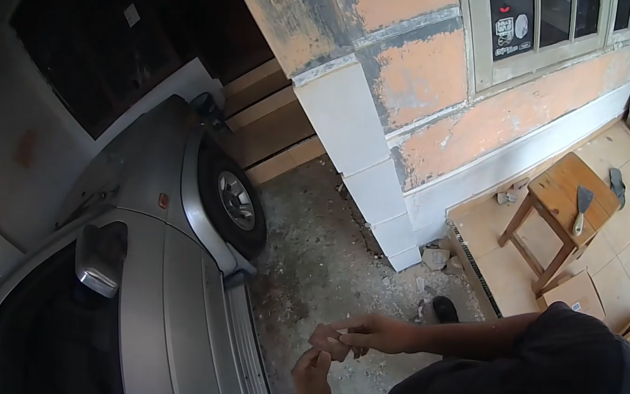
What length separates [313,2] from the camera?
45.4 cm

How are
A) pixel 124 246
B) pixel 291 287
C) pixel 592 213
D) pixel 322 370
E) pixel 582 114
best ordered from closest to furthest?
pixel 322 370
pixel 592 213
pixel 124 246
pixel 582 114
pixel 291 287

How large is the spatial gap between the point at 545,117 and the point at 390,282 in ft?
3.927

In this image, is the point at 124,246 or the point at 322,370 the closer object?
the point at 322,370

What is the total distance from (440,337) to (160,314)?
90.5 centimetres

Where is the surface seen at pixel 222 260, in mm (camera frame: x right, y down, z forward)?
(-487, 329, 1399)

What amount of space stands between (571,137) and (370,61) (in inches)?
52.32

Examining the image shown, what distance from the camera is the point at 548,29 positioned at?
2.695 ft

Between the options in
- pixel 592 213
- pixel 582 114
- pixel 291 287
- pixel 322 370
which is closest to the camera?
pixel 322 370

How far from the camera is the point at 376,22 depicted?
0.566 meters

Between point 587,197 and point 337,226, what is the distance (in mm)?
1458

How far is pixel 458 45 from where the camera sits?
62.9 centimetres

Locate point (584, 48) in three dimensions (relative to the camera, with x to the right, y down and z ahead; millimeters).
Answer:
(1058, -603, 620)

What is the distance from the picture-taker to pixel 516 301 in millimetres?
956

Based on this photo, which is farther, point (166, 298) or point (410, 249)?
point (410, 249)

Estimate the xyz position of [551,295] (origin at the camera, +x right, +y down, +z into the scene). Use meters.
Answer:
(0.963, 0.436, 0.822)

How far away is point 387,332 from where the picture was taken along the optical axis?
40.5 cm

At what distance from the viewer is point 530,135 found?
38.41 inches

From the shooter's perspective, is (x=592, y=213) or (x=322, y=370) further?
(x=592, y=213)

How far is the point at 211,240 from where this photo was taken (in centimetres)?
133.4

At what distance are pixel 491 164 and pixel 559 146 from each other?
0.529 meters

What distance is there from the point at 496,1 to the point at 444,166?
2.123 feet

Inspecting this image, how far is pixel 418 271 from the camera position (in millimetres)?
1485
